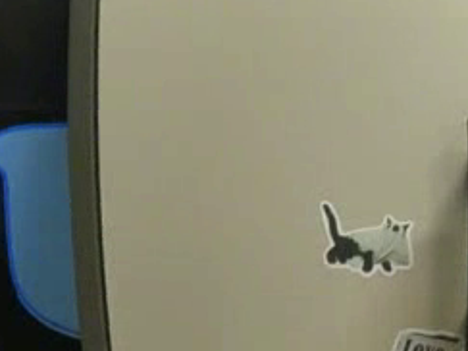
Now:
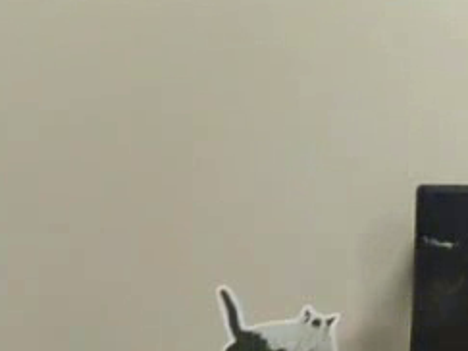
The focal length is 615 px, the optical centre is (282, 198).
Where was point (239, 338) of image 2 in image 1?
[337, 242]
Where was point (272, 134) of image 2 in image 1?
[359, 89]
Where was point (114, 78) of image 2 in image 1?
[236, 49]
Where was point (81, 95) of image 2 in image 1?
[211, 63]
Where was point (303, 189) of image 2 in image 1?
[383, 130]
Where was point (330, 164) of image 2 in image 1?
[402, 111]
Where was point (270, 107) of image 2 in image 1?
[356, 69]
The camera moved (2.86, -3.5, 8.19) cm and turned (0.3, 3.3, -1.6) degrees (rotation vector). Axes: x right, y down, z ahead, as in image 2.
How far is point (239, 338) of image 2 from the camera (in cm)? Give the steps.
Same point in image 1: (337, 242)
Lens distortion: too large to triangulate
Estimated depth ≈ 25.4 cm
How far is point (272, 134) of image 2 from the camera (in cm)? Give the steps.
Same point in image 1: (359, 89)
Lens distortion: too large to triangulate
Estimated depth ≈ 24.9 cm
